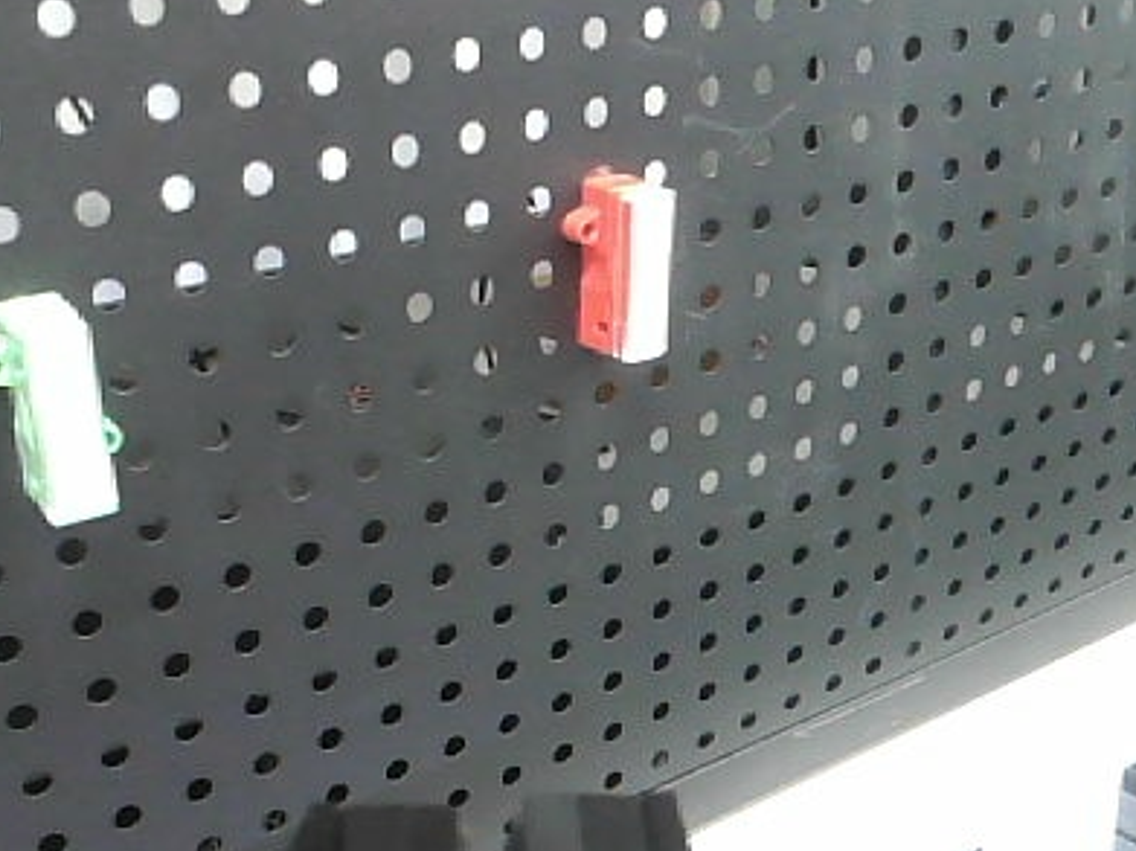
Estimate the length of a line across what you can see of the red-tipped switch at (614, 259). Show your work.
Actual size ≈ 3.9 cm
Edges: (609, 354), (620, 172)
Apparent size = √((620 - 609)² + (354 - 172)²) = 182 px
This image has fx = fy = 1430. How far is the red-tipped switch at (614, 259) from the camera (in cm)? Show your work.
Depth = focal length × actual size / apparent size = 1430 × 3.9 / 182 = 30.6 cm
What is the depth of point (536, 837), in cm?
10.2
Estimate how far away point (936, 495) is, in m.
0.416
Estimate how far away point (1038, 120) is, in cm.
38.6
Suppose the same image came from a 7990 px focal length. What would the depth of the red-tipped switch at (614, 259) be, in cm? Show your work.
Depth = focal length × actual size / apparent size = 7990 × 3.9 / 182 = 171.2 cm
